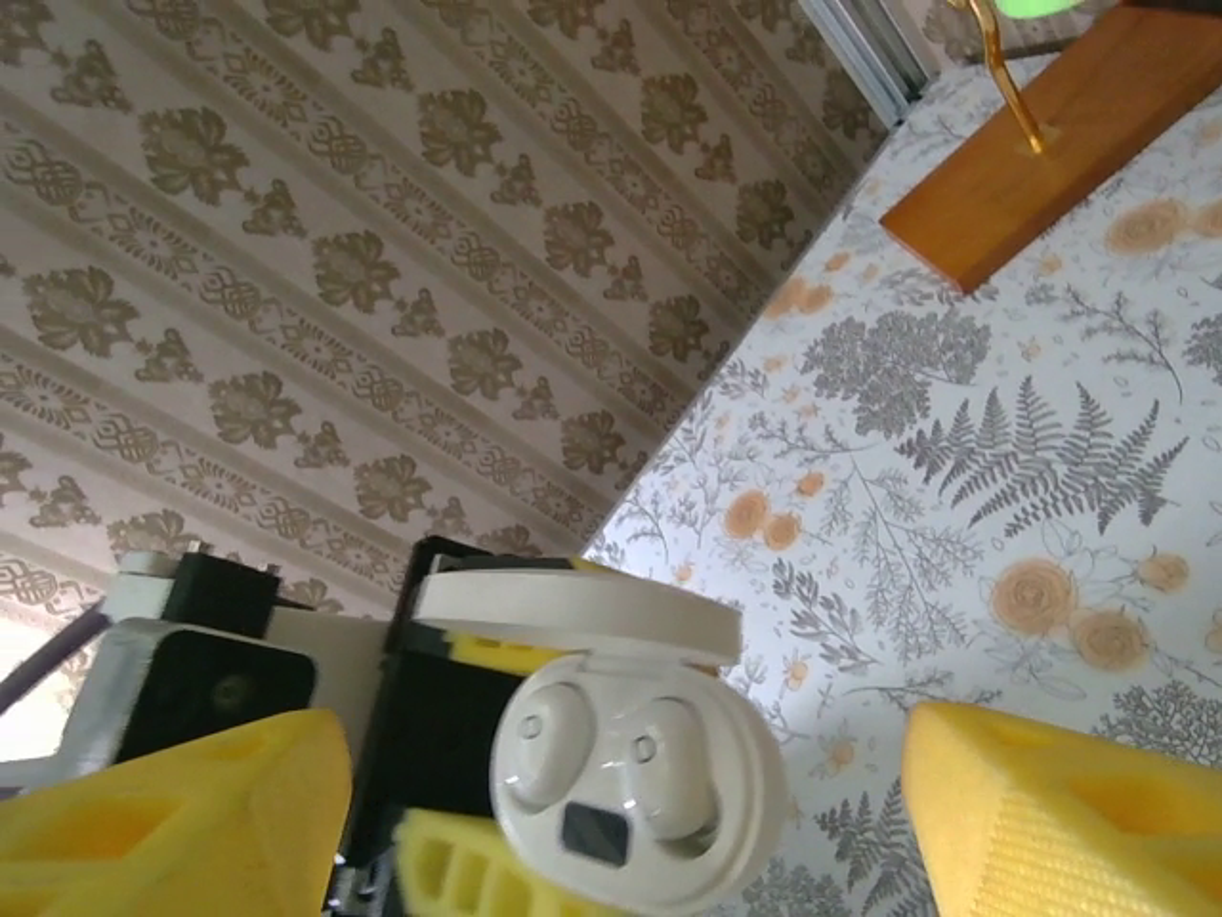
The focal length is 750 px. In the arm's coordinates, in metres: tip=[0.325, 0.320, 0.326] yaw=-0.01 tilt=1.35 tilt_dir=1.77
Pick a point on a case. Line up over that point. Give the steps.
Case: pixel (640, 784)
Spot straight below the gripper: below the picture
Offset right in the picture ≈ -0.021 m
Offset up in the picture ≈ 0.010 m
Picture right, in the arm's axes = (cos(yaw), sin(yaw)) = (cos(-0.01), sin(-0.01)) = (1.000, -0.010)
Picture up, in the arm's axes = (-sin(yaw), cos(yaw)) = (0.010, 1.000)
Move = offset right * picture right + offset up * picture up = -0.021 * (1.000, -0.010) + 0.010 * (0.010, 1.000) = (-0.021, 0.010) m
New position = tip + move = (0.325, 0.320) + (-0.021, 0.010) = (0.304, 0.330) m
Length of the move = sqrt((-0.021)^2 + 0.010^2) = 0.023 m
Lined up already (within 0.02 m)? 0.023 >= 0.02, so no
